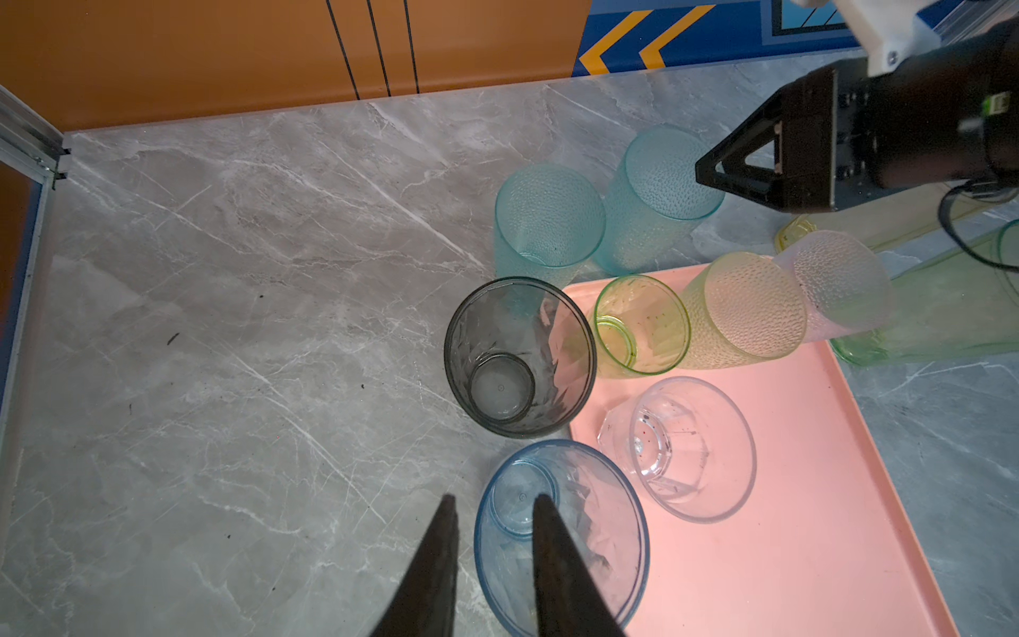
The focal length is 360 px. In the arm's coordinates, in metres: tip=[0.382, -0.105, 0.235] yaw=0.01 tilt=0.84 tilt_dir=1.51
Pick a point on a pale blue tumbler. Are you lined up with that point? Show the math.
Pale blue tumbler: at (550, 213)
Where the gripper would land if lowered vertically: (484, 489)
Gap right in the picture ≈ 0.045 m
Gap up in the picture ≈ 0.164 m
Picture right, in the arm's axes = (cos(yaw), sin(yaw)) = (cos(0.01), sin(0.01)) = (1.000, 0.010)
Picture up, in the arm's axes = (-sin(yaw), cos(yaw)) = (-0.010, 1.000)
Move = gap right × picture right + gap up × picture up = 0.045 × (1.000, 0.010) + 0.164 × (-0.010, 1.000) = (0.043, 0.164) m
Goal = tip + move = (0.382, -0.105) + (0.043, 0.164) = (0.425, 0.059) m
Length of the move = √(0.043² + 0.164²) = 0.170 m
Lined up (within 0.02 m)? 0.170 ≥ 0.02, so no
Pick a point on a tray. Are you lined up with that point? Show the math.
Tray: at (812, 565)
Where the gripper would land if lowered vertically: (484, 489)
Gap right in the picture ≈ 0.279 m
Gap up in the picture ≈ -0.064 m
Picture right, in the arm's axes = (cos(yaw), sin(yaw)) = (cos(0.01), sin(0.01)) = (1.000, 0.010)
Picture up, in the arm's axes = (-sin(yaw), cos(yaw)) = (-0.010, 1.000)
Move = gap right × picture right + gap up × picture up = 0.279 × (1.000, 0.010) + (-0.064) × (-0.010, 1.000) = (0.280, -0.061) m
Goal = tip + move = (0.382, -0.105) + (0.280, -0.061) = (0.662, -0.166) m
Length of the move = √(0.280² + (-0.061)²) = 0.287 m
Lined up (within 0.02 m)? 0.287 ≥ 0.02, so no
